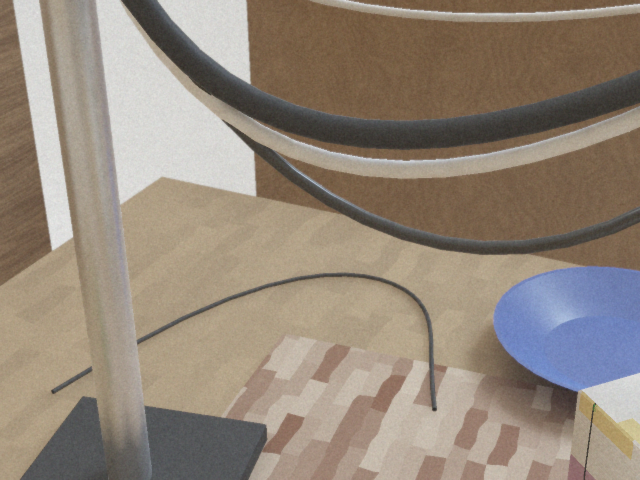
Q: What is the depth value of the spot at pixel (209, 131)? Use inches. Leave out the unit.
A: 108.9
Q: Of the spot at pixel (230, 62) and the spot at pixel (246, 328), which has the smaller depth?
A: spot at pixel (246, 328)
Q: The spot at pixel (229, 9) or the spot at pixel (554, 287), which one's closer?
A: spot at pixel (554, 287)
